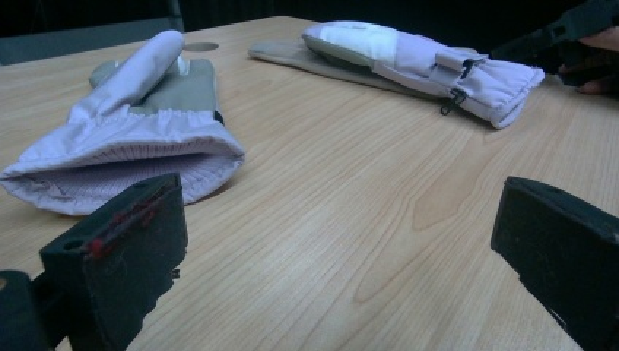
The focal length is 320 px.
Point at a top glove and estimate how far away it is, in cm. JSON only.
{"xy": [142, 130], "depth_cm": 17.5}
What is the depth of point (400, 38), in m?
0.31
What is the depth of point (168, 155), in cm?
17.4
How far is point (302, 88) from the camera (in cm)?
33.4
